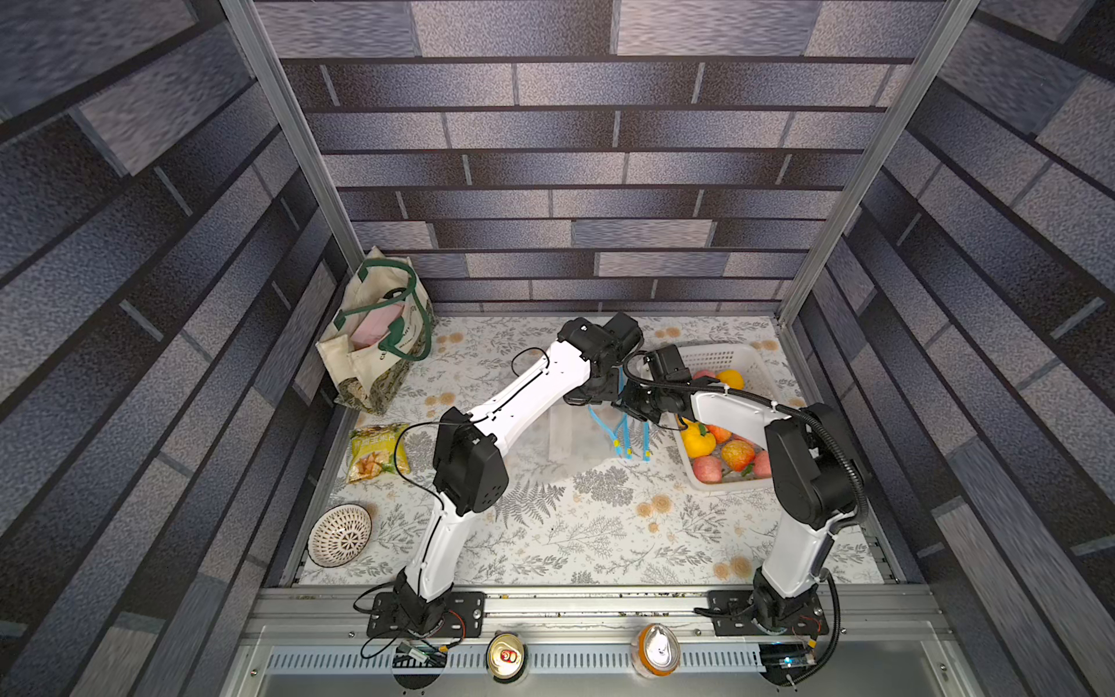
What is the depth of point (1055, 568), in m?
0.58
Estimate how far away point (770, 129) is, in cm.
88.5
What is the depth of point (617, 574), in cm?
80.2
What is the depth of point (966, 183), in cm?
70.7
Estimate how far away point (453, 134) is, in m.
0.88
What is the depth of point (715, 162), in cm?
94.0
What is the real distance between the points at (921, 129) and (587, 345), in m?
0.79
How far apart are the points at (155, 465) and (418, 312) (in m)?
0.58
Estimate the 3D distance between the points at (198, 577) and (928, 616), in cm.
123.9
